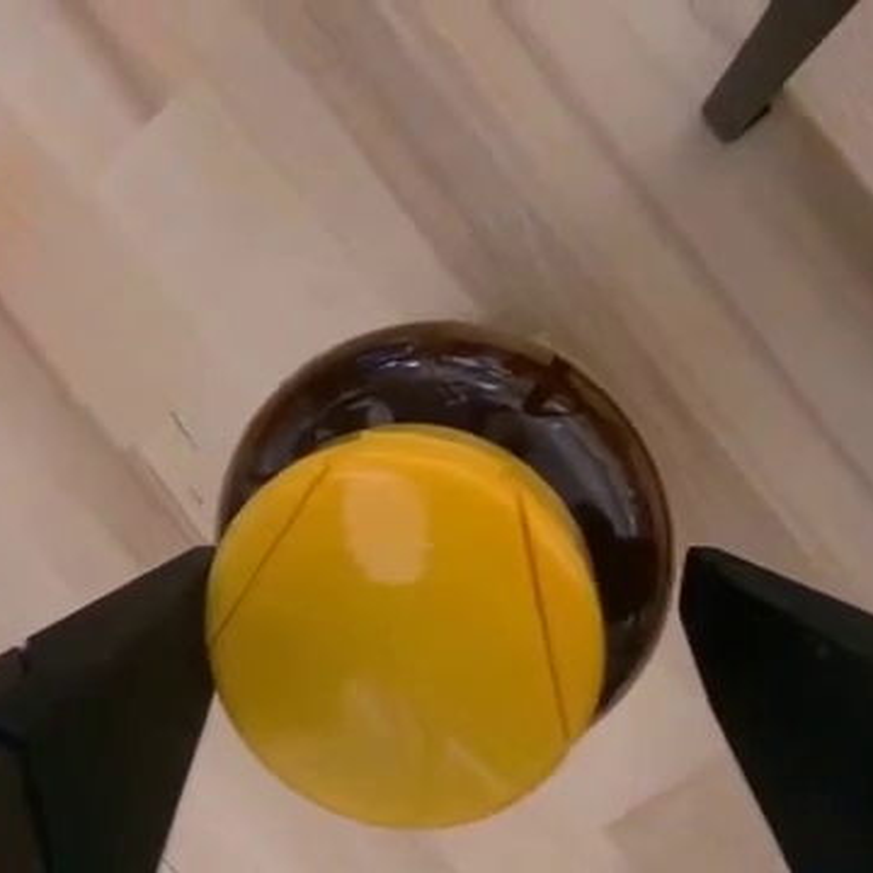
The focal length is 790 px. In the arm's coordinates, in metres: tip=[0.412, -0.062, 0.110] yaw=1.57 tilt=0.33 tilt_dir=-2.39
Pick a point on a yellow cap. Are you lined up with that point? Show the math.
Yellow cap: pixel (408, 634)
Where the gripper would land: (467, 576)
Offset right in the image: about -0.003 m
Offset up in the image: about 0.001 m
Image right, in the arm's axes = (cos(yaw), sin(yaw)) = (cos(1.57), sin(1.57)) = (0.001, 1.000)
Image up, in the arm's axes = (-sin(yaw), cos(yaw)) = (-1.000, 0.001)
Move = offset right * image right + offset up * image up = -0.003 * (0.001, 1.000) + 0.001 * (-1.000, 0.001) = (-0.001, -0.003) m
New position = tip + move = (0.412, -0.062) + (-0.001, -0.003) = (0.411, -0.065) m
Distance to move = sqrt((-0.001)^2 + (-0.003)^2) = 0.003 m
Lined up (within 0.02 m)? 0.003 < 0.02, so yes
